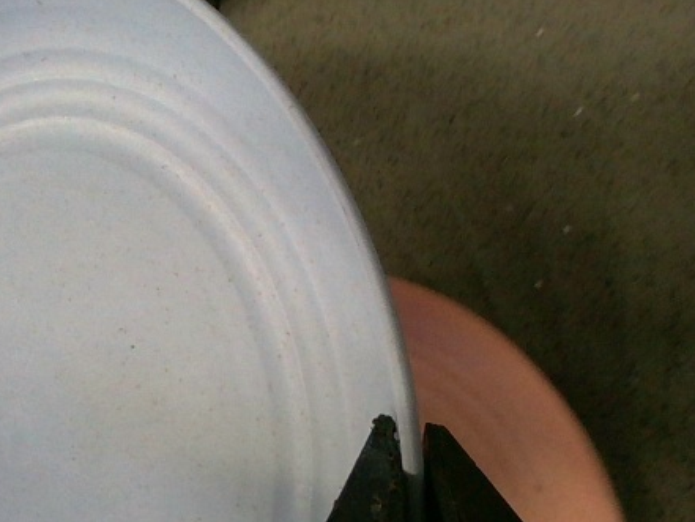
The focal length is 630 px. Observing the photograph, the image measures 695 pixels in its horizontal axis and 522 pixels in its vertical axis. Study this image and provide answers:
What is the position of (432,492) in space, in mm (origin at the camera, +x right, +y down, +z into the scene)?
(11, 31, 81)

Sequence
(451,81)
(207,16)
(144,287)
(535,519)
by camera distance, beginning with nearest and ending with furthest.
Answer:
(207,16) → (144,287) → (535,519) → (451,81)

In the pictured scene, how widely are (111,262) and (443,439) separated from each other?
8.7 centimetres

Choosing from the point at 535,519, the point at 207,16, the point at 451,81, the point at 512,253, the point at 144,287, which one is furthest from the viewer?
the point at 451,81

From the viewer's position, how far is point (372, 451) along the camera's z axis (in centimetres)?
8.8

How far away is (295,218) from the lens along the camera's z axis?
117 millimetres

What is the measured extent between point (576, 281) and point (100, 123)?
0.176 metres

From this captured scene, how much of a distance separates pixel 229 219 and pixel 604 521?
5.27 inches

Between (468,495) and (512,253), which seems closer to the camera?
(468,495)

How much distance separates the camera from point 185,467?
12.8cm

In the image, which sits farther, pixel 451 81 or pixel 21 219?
pixel 451 81

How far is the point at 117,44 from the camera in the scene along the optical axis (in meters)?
0.134

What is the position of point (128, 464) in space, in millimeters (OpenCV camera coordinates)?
(-48, 44, 133)

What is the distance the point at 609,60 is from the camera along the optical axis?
0.898 ft

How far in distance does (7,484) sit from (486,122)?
9.17 inches

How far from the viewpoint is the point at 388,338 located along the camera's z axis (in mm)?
91

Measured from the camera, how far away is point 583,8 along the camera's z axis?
0.952ft

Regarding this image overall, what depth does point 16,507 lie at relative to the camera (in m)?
0.146

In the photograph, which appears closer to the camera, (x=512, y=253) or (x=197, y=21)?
(x=197, y=21)

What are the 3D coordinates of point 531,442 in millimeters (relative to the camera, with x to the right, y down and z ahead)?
(57, 56, 190)

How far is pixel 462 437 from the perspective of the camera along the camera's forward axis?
208mm

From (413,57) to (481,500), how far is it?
277 millimetres

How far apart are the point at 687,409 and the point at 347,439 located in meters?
0.148
